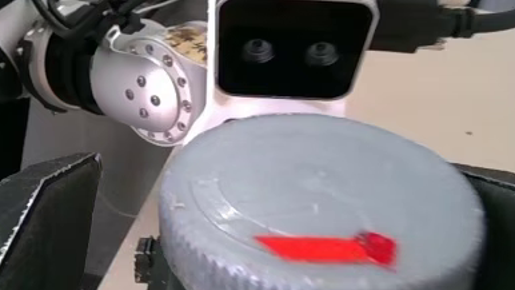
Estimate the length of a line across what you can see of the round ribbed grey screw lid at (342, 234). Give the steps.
Physical size: about 4.7 cm
Edge pixels: (160, 198), (477, 261)
Apparent size = sqrt((477 - 160)^2 + (261 - 198)^2) = 323 px
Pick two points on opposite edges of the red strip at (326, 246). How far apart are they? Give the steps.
Physical size: about 1.8 cm
Edge pixels: (261, 244), (395, 250)
Apparent size = sqrt((395 - 261)^2 + (250 - 244)^2) = 134 px
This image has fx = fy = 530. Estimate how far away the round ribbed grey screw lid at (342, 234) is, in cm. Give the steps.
Distance from the camera = focal length * physical size / apparent size = 530 * 4.7 / 323 = 7.7 cm
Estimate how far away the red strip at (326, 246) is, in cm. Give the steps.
Distance from the camera = focal length * physical size / apparent size = 530 * 1.8 / 134 = 7.1 cm
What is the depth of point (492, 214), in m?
0.078
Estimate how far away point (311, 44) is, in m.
0.143
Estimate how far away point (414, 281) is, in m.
0.069
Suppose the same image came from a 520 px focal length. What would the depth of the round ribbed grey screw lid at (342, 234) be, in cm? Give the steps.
Distance from the camera = focal length * physical size / apparent size = 520 * 4.7 / 323 = 7.6 cm
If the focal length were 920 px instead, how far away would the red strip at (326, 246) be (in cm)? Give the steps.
Distance from the camera = focal length * physical size / apparent size = 920 * 1.8 / 134 = 12.4 cm
